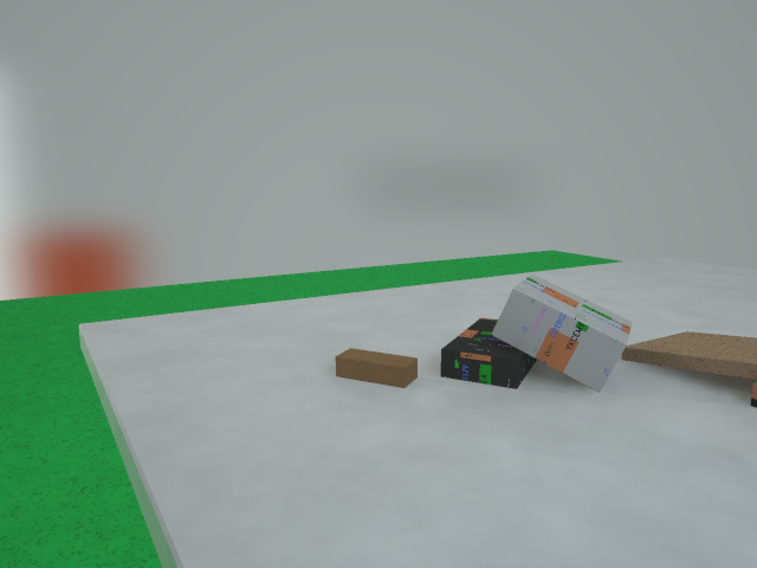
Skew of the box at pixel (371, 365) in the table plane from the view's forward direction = 65 deg
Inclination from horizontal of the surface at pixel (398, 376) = 90 deg
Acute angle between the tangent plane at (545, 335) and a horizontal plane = 90 deg
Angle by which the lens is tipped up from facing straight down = 79 deg
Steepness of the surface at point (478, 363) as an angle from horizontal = 90 deg
